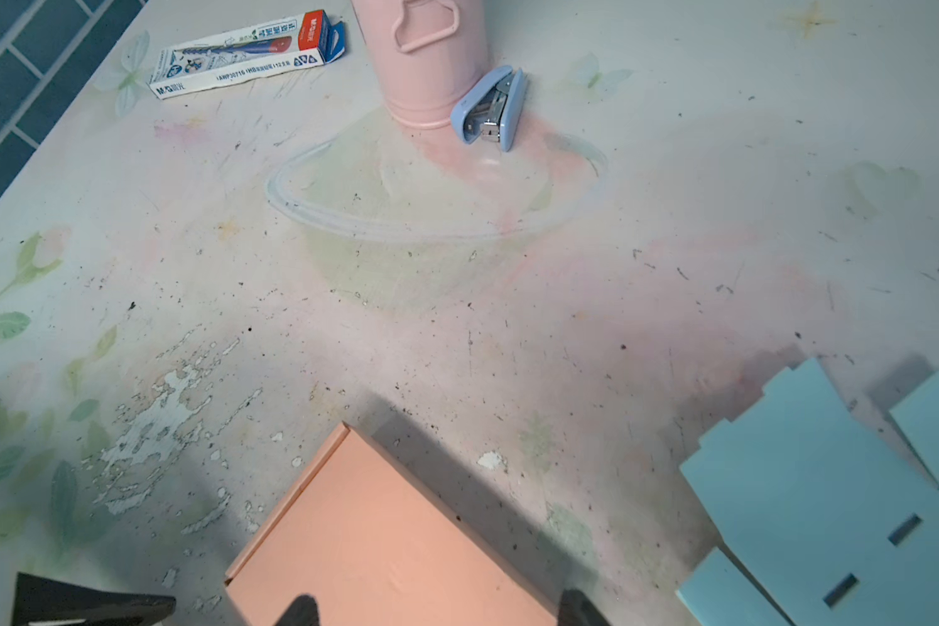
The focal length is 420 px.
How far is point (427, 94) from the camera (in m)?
0.324
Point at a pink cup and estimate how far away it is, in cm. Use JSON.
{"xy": [420, 19], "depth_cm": 27.4}
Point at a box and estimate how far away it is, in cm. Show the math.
Location: (274, 48)
Edges: (150, 78), (344, 31)
Size in the image = sqrt((344 - 150)**2 + (78 - 31)**2) = 200 px
True size ~ 20.4 cm
Distance from the camera = focal length * true size / size in the image = 420 * 20.4 / 200 = 42.8 cm
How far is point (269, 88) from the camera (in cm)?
41.0
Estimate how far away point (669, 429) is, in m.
0.247
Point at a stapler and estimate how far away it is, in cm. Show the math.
Location: (487, 110)
Edges: (480, 136), (498, 67)
Size in the image = sqrt((498 - 480)**2 + (136 - 67)**2) = 71 px
True size ~ 5.1 cm
Distance from the camera = focal length * true size / size in the image = 420 * 5.1 / 71 = 30.2 cm
